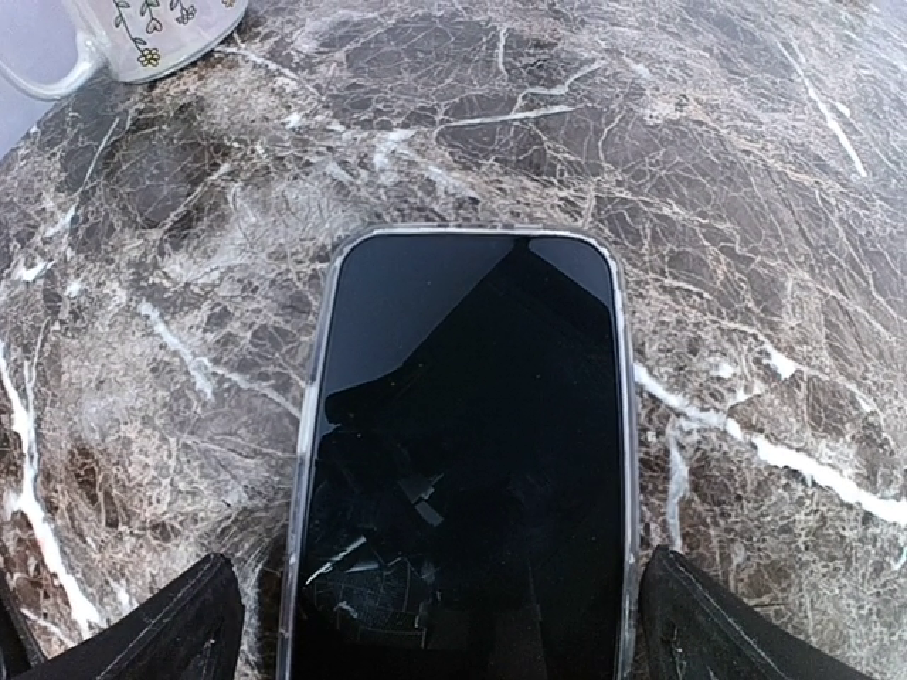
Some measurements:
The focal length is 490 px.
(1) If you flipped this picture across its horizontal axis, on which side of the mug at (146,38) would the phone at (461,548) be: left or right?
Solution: Right
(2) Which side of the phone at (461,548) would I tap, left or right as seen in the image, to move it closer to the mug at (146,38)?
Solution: Right
